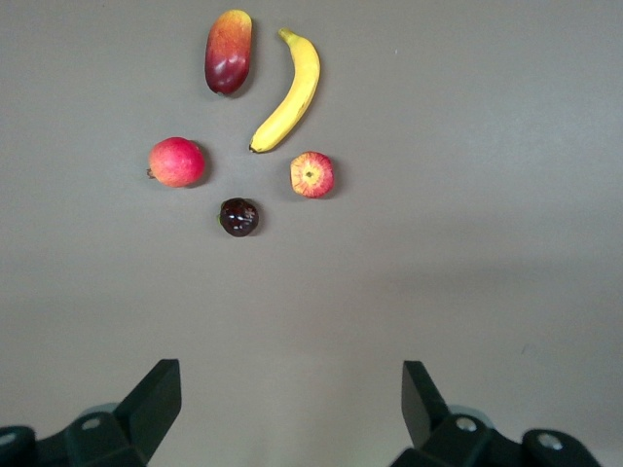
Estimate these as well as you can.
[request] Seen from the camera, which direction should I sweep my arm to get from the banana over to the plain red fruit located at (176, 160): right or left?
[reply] left
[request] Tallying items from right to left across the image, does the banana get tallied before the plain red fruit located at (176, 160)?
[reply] yes
